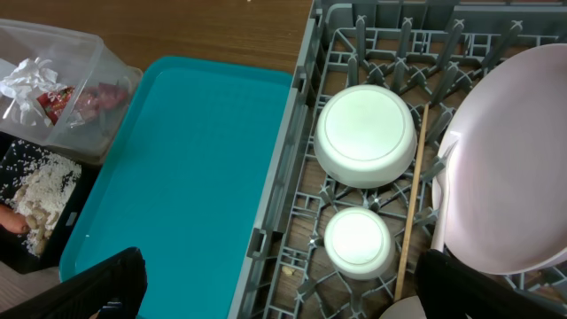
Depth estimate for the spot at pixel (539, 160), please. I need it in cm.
Roughly 22.5 cm from the viewpoint.

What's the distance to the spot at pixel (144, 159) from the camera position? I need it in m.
That's 0.479 m.

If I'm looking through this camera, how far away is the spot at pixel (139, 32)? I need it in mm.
The spot at pixel (139, 32) sits about 574 mm away.

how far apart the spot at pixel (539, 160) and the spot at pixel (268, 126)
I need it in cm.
I'd say 31.0 cm.

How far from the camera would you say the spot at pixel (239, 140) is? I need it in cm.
Its depth is about 44.2 cm.

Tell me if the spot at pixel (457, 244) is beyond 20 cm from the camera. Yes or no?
Yes

